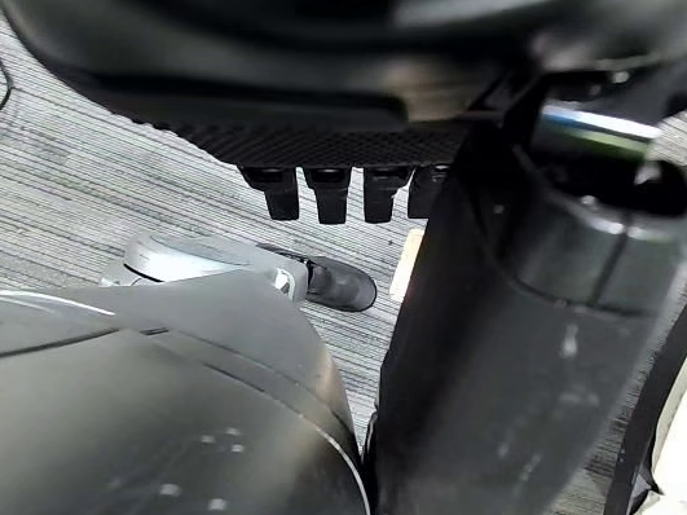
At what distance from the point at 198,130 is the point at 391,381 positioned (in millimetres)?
60

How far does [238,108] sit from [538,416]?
6.2 centimetres

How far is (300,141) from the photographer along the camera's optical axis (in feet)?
0.255

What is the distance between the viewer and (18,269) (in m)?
0.572

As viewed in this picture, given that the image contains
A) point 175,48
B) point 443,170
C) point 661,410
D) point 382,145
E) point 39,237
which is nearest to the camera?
point 175,48

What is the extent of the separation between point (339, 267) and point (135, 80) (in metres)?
0.524

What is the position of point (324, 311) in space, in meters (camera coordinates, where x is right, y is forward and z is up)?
(-0.028, 0.591, -0.082)

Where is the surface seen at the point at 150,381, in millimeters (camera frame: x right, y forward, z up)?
(-36, 73, -23)

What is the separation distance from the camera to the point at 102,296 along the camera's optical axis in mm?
99

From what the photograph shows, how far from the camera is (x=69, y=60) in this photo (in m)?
0.052

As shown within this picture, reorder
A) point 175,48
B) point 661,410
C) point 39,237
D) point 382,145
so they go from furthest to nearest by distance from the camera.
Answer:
point 39,237, point 661,410, point 382,145, point 175,48

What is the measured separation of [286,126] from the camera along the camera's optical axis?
66 millimetres

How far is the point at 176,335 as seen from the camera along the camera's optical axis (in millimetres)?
91

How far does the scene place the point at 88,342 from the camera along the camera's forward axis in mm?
76

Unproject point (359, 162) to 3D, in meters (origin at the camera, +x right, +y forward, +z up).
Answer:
(0.004, 0.087, 0.021)

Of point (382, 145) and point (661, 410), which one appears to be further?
point (661, 410)

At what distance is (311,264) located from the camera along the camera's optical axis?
1.824 ft

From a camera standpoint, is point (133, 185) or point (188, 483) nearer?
point (188, 483)

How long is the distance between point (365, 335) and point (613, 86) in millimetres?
564

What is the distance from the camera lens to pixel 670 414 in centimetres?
24.5

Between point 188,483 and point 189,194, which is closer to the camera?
point 188,483

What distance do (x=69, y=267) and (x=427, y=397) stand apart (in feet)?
2.153

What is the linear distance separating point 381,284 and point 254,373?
51.1cm
